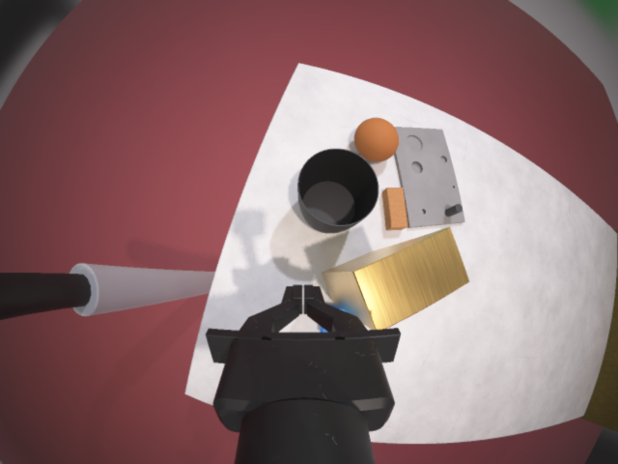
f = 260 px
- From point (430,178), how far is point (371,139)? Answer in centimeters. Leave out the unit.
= 12.7
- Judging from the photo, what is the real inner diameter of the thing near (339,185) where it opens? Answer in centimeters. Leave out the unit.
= 8.7
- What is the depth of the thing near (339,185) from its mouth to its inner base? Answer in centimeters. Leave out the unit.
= 9.0
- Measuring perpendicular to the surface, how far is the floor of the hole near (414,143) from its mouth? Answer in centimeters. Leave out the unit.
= 0.4
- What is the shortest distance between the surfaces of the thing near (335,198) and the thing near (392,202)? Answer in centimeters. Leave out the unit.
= 4.3
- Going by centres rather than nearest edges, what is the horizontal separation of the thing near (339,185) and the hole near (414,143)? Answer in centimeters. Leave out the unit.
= 18.5
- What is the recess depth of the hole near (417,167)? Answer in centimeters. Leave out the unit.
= 0.7
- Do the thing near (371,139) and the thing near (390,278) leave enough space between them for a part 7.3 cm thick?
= Yes.
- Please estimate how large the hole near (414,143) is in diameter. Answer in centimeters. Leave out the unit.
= 3.1
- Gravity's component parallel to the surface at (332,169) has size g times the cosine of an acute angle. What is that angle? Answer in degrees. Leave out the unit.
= 5
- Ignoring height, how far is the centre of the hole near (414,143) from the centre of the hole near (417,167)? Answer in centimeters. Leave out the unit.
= 4.4
